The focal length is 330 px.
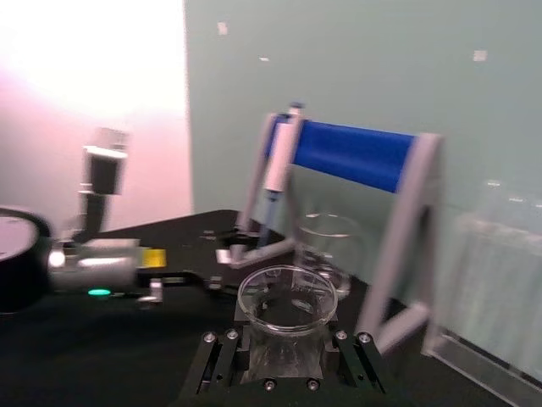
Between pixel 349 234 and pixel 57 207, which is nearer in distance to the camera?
pixel 349 234

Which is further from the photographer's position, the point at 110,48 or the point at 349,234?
the point at 110,48

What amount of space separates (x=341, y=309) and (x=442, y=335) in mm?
139

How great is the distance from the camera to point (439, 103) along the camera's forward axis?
432 mm

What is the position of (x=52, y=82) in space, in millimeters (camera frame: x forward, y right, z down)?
(844, -554, -309)

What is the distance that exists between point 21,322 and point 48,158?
588 mm

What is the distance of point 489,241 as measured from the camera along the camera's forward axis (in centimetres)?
40.8

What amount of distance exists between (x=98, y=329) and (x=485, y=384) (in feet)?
1.579

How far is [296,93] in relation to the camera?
64.6 centimetres

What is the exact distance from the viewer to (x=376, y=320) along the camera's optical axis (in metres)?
0.392

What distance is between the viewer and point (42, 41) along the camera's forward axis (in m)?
0.808

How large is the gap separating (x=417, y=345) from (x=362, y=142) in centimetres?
27.7

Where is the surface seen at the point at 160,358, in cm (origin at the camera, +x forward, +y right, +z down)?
(39.9, -13.0, 18.6)

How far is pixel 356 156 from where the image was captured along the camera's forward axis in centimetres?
43.2

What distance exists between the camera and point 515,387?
14.83 inches

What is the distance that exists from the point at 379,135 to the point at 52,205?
3.014ft

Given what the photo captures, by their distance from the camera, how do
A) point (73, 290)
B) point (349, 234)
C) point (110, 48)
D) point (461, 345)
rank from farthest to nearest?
1. point (110, 48)
2. point (349, 234)
3. point (461, 345)
4. point (73, 290)

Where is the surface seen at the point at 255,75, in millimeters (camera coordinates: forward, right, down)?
(740, -30, -286)

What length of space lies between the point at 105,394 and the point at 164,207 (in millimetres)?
804

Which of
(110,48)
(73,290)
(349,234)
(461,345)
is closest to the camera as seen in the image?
(73,290)

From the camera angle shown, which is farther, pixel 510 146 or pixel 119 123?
pixel 119 123

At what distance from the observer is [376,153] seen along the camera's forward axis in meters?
0.410

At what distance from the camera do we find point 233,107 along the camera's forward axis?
2.746 ft
